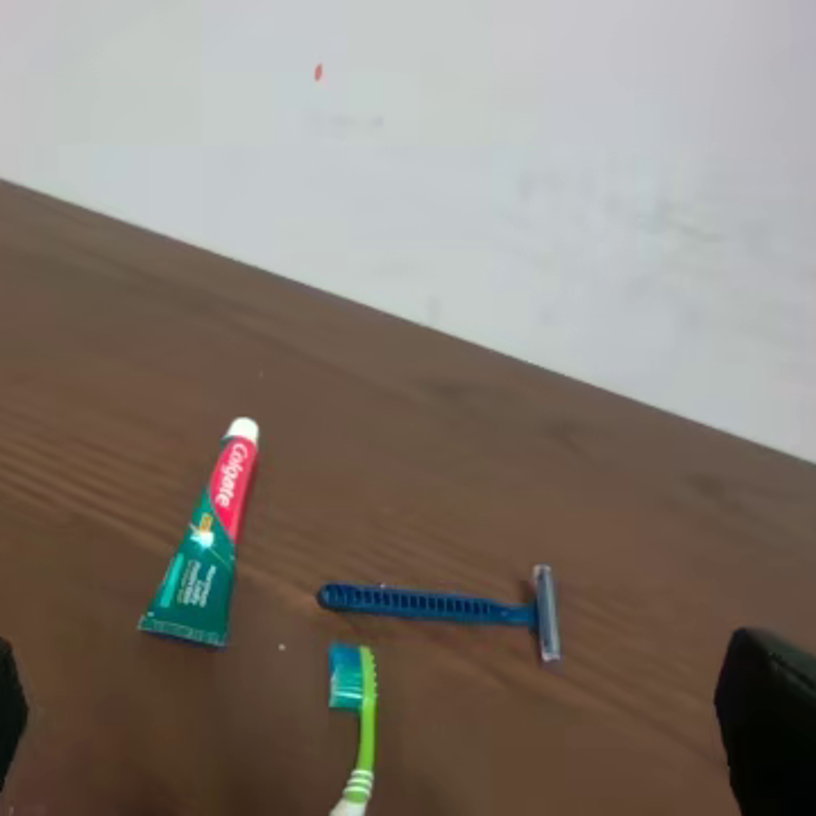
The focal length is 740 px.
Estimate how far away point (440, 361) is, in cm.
57.7
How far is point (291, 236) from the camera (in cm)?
62.0
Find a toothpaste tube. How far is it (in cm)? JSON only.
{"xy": [189, 613], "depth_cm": 29.7}
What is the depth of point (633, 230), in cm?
55.0
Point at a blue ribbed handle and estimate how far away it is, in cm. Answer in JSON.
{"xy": [388, 601], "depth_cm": 33.7}
